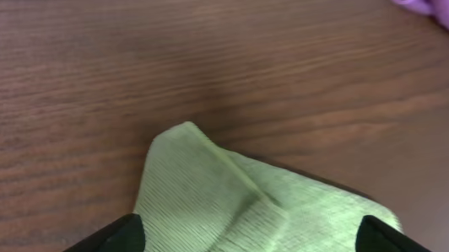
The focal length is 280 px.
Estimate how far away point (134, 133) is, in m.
0.203
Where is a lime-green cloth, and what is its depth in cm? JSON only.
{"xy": [247, 224], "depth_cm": 18.0}
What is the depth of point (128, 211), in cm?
18.4
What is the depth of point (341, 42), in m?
0.287
